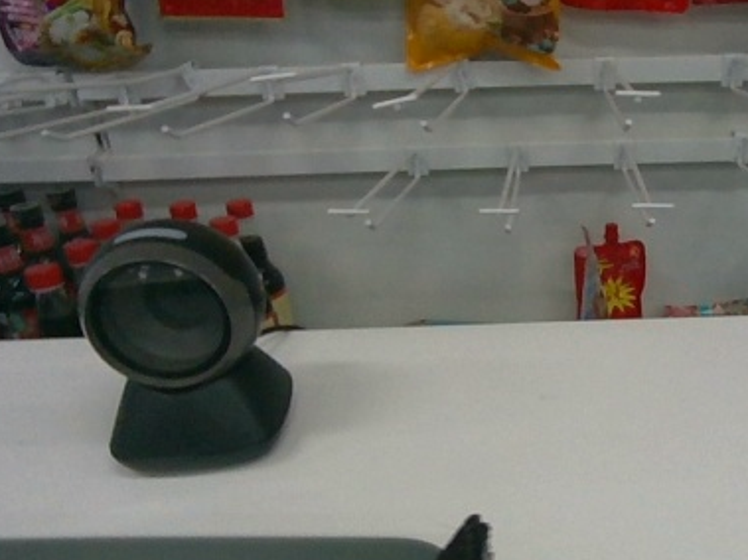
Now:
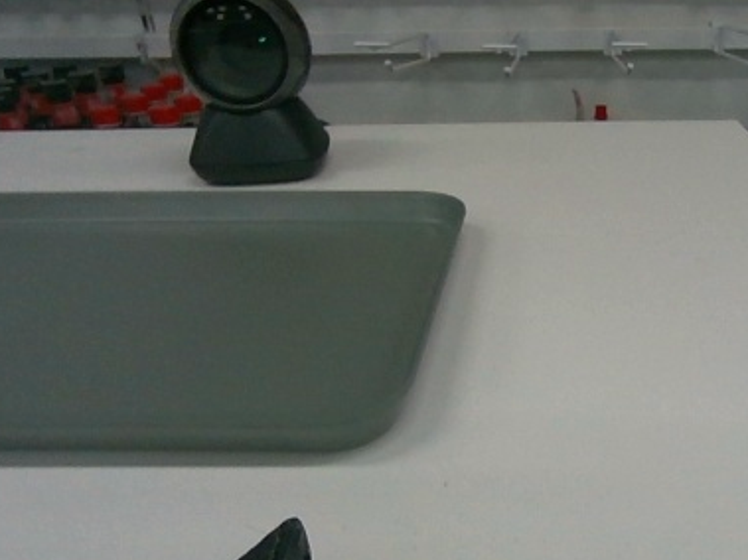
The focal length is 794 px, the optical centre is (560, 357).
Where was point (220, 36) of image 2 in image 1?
[143, 294]
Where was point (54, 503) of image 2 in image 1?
out of view
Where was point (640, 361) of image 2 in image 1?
out of view
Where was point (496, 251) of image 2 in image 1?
out of view
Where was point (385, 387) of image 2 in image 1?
out of view
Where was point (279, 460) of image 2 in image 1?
out of view
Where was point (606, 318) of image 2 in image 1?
out of view
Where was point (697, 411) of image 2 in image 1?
out of view
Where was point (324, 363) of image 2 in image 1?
out of view
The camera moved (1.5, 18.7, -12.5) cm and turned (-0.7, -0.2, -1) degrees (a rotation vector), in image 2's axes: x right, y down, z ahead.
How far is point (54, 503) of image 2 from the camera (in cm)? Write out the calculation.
Match in image 1: out of view, so can't triangulate
Depth by eye ≈ 27.8 cm
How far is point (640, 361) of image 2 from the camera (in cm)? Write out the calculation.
Match in image 1: out of view, so can't triangulate
Depth by eye ≈ 36.6 cm
